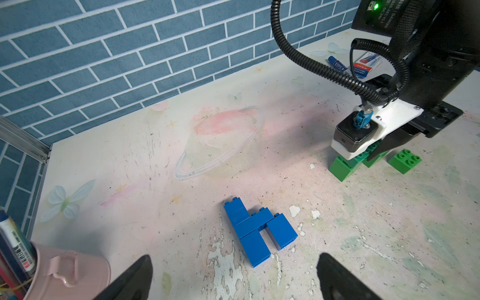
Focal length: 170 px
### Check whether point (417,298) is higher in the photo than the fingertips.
No.

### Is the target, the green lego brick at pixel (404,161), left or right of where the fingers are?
Right, that's it.

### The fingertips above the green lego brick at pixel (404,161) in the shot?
No.

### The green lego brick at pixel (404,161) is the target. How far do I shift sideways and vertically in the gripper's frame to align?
It's 30.7 cm to the right and 5.1 cm down.

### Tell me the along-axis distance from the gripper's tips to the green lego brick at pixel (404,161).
That'd be 20.9 cm.

